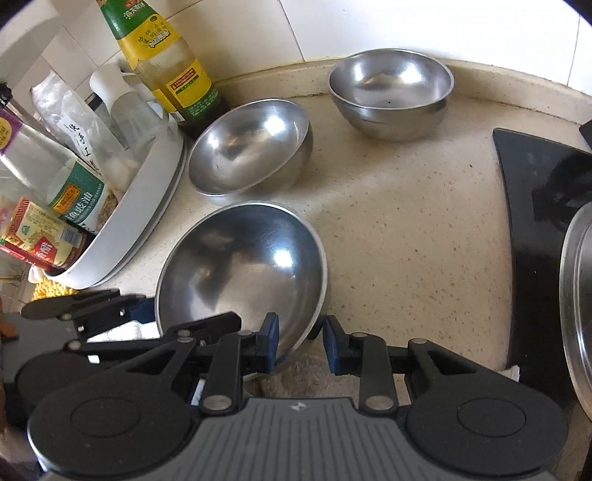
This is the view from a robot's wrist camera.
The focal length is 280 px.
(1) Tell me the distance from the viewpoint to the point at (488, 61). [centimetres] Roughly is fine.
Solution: It's roughly 18 cm from the lens.
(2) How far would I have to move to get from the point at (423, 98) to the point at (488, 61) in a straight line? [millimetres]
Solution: I get 110 mm.
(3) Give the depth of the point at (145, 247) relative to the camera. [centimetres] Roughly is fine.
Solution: That's 28 cm.
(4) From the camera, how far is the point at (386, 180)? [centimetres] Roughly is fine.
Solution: That's 22 cm.
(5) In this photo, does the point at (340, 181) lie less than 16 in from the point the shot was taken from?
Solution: Yep.
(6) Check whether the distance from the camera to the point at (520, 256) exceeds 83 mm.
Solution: Yep.
